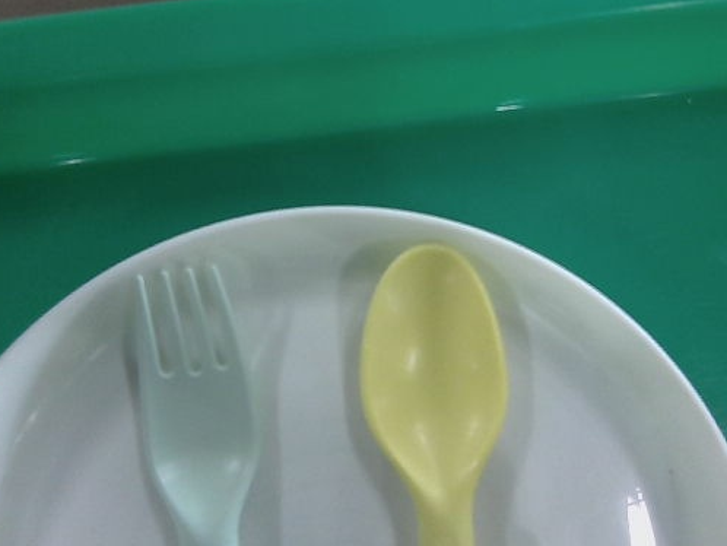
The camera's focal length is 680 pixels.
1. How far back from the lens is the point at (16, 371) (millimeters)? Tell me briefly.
From where the picture was taken, the point at (16, 371) is about 151mm away.
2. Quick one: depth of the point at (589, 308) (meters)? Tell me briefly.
Along the camera's viewing axis, the point at (589, 308) is 0.155m out.
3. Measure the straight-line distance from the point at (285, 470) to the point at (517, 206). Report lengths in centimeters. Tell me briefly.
The distance from the point at (285, 470) to the point at (517, 206) is 8.5cm.
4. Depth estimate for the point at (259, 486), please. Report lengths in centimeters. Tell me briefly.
Relative to the camera, the point at (259, 486) sits at a depth of 16.0cm.
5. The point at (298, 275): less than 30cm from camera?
Yes.
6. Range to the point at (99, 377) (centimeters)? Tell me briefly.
The point at (99, 377) is at a depth of 15.8cm.
